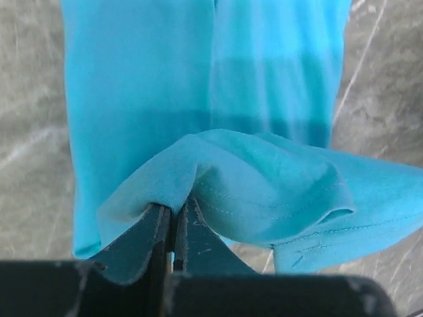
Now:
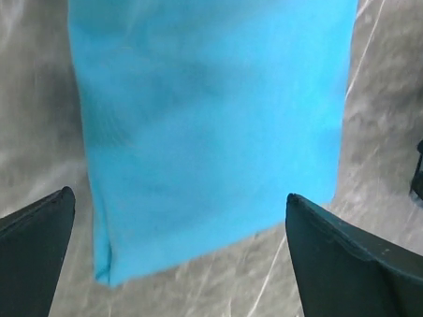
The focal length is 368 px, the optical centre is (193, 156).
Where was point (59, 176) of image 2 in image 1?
[38, 140]
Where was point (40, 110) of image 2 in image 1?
[21, 73]
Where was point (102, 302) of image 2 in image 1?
hidden
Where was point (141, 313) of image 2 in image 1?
hidden
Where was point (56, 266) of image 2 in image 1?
on the gripper
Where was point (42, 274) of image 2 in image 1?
on the gripper
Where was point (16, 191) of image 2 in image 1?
out of view
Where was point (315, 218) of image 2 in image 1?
on the gripper
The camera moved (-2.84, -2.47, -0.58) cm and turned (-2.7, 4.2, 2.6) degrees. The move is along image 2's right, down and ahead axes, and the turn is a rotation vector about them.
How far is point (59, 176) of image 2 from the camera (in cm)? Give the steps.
Same point in image 1: (38, 140)
Lens distortion: small
With the camera's turn undone = (38, 140) rotated by (2.7, -4.2, -2.6) degrees = (4, 130)
Parallax in x = 4 - 59 = -55 px
Pixels from centre = 4 - 193 = -189 px
Depth = (focal length * move right - pixels from centre * move ahead) / parallax = (368 * (-2.84) - (-189) * (-0.58)) / (-55) = (-1045.12 - 109.62) / (-55) = -1154.74 / (-55) = 21.0 cm
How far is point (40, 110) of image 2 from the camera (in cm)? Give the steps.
Same point in image 1: (21, 73)
Lens distortion: small
With the camera's turn undone = (21, 73) rotated by (2.7, -4.2, -2.6) degrees = (-20, 60)
Parallax in x = -20 - 40 = -60 px
Pixels from centre = -20 - 193 = -213 px
Depth = (focal length * move right - pixels from centre * move ahead) / parallax = (368 * (-2.84) - (-213) * (-0.58)) / (-60) = (-1045.12 - 123.54) / (-60) = -1168.66 / (-60) = 19.5 cm
